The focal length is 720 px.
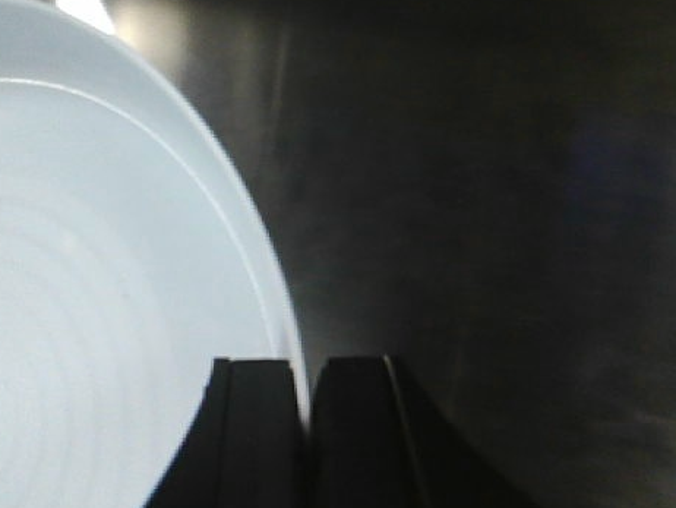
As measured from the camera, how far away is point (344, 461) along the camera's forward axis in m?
0.09

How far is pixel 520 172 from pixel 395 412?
21.2 cm

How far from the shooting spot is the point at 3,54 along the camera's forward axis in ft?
0.51

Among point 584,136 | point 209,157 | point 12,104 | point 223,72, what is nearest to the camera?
point 209,157

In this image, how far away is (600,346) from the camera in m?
0.27

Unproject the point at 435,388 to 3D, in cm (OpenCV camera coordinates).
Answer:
(3.5, 4.8, 26.8)

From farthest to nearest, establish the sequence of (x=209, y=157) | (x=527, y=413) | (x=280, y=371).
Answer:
(x=527, y=413), (x=209, y=157), (x=280, y=371)

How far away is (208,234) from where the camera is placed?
0.15 metres

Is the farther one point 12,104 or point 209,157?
point 12,104

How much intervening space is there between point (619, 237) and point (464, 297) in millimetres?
63

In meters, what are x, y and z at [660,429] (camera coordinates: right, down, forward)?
(0.109, 0.059, 0.259)

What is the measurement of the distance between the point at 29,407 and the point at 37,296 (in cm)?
2.7

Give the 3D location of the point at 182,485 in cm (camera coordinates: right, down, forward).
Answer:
(-1.8, 2.7, 8.6)

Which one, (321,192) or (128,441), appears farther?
(321,192)

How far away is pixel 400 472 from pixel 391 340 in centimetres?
18.7

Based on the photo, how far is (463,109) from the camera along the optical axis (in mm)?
306

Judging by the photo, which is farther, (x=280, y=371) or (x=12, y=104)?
(x=12, y=104)

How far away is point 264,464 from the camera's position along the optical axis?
0.295ft

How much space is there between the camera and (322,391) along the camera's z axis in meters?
0.11

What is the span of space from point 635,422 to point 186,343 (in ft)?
0.57

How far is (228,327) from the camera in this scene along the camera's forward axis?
0.483 ft

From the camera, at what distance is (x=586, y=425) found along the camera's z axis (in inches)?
10.26

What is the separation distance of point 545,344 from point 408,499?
0.651ft
